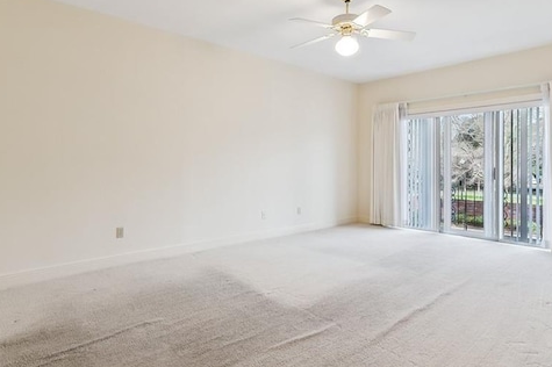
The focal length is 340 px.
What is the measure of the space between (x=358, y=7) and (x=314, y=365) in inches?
120

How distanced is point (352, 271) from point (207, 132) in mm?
2450

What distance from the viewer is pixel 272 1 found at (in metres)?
3.14

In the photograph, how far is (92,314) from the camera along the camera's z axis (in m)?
2.67

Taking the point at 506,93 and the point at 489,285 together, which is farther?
the point at 506,93

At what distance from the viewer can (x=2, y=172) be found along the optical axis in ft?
10.2

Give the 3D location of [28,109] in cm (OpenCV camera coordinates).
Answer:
(-228, -69, 320)

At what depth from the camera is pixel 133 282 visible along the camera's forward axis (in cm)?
330

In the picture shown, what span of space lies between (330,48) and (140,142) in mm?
2680

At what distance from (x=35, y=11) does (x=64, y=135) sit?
1.17 meters

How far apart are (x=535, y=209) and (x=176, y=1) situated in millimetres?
5219

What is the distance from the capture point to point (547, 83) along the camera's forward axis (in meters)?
4.20

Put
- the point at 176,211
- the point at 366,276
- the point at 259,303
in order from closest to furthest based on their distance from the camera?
the point at 259,303, the point at 366,276, the point at 176,211

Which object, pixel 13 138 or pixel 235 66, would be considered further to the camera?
pixel 235 66

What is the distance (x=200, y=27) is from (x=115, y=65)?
3.35ft

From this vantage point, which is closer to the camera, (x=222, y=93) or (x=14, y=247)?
(x=14, y=247)

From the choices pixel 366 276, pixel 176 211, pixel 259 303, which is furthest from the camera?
pixel 176 211

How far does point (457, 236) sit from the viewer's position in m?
5.29

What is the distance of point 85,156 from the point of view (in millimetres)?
3537

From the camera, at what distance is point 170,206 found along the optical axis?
13.7ft

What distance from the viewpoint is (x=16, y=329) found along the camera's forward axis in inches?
96.5

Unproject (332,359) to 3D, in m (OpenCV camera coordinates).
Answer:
(0.33, 1.02, 2.06)

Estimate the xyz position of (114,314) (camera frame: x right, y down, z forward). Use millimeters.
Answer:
(-1201, 966, 2674)
